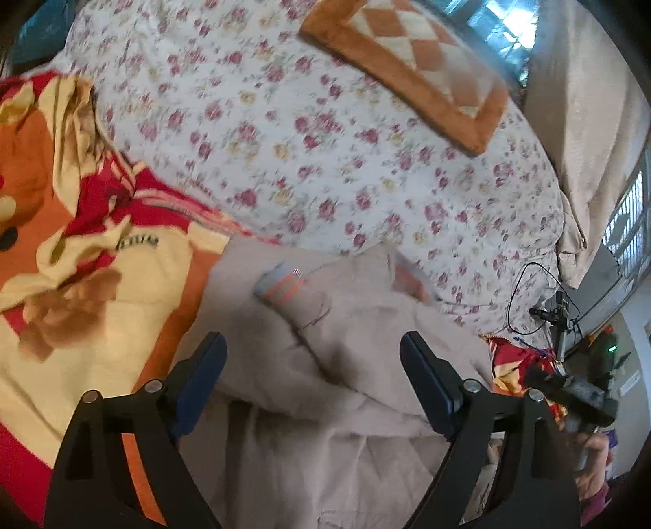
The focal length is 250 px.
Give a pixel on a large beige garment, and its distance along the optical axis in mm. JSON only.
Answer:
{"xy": [326, 407], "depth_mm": 164}

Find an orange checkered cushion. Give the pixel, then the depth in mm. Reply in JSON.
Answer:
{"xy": [407, 61], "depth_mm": 288}

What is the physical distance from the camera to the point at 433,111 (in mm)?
329

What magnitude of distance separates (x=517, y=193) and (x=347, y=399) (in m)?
0.58

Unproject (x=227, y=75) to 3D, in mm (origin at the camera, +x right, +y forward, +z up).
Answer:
(-131, 282, 289)

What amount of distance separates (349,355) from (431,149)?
37.9cm

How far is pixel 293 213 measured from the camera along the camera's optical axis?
0.34m

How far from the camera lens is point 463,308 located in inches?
18.46

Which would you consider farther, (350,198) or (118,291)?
(350,198)

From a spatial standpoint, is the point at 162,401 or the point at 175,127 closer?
the point at 162,401

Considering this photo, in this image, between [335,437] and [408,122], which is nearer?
[335,437]

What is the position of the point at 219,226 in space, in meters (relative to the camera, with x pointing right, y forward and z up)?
(-0.127, 0.318, 0.055)

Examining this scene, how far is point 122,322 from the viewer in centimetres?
15.0

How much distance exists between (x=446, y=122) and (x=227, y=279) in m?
0.42

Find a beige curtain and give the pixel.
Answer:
(590, 122)

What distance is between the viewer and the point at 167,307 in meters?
0.18

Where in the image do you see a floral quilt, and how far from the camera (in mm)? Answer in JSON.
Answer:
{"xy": [326, 143], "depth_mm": 335}

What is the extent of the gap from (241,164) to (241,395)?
0.28 m

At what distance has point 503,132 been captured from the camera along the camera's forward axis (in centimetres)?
35.7

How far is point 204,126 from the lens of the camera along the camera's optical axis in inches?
11.27

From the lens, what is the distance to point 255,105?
0.30 meters
